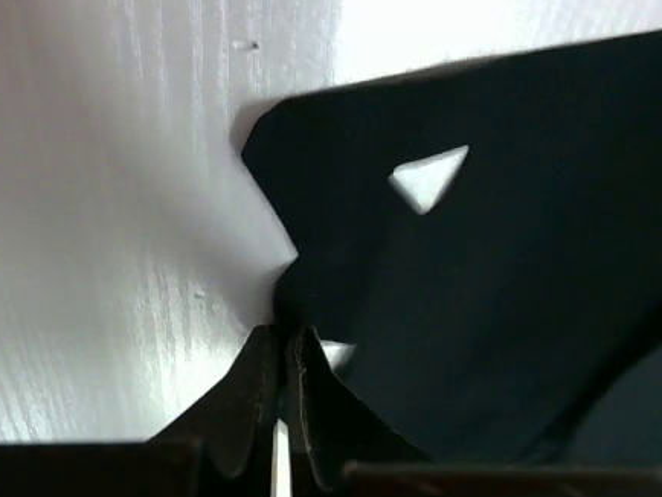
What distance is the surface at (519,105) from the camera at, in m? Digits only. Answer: 0.130
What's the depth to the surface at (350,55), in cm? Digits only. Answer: 11.4
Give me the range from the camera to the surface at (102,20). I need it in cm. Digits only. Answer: 9.8
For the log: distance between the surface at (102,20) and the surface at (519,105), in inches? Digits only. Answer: 3.3
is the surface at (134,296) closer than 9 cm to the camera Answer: no
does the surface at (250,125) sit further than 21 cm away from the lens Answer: no
